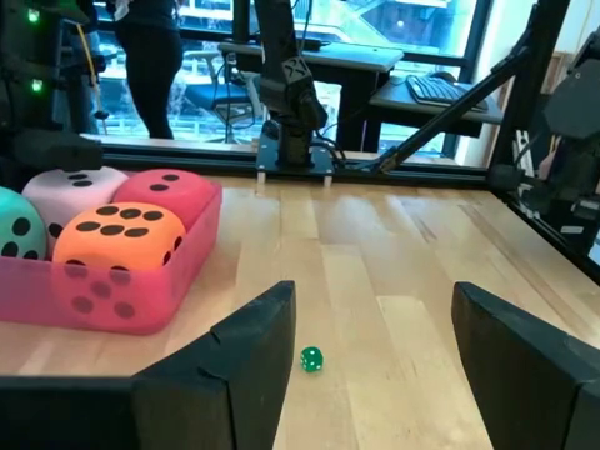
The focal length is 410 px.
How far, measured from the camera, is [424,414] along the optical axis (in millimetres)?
291

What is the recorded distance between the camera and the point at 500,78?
62.9 cm

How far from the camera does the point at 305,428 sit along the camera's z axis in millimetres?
277

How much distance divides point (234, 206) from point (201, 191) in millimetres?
159

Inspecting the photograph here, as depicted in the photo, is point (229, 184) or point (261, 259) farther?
point (229, 184)

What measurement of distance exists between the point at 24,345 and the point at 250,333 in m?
0.330

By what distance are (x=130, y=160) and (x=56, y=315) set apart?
37.9 cm

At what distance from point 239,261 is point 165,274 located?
0.137 m

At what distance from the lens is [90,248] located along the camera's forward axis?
1.032 feet

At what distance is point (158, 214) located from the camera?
1.174 ft

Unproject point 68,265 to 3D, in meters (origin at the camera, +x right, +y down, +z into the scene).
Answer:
(-0.169, 0.030, 0.309)

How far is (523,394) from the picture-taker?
0.227 feet

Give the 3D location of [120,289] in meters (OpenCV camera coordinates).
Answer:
(-0.135, 0.049, 0.317)

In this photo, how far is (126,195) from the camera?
394 millimetres

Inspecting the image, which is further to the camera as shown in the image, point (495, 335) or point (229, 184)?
point (229, 184)

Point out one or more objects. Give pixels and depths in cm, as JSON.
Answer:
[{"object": "small green die", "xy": [310, 363], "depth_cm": 32.1}]

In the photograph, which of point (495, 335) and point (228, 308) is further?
point (228, 308)

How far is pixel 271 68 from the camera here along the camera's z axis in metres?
0.598
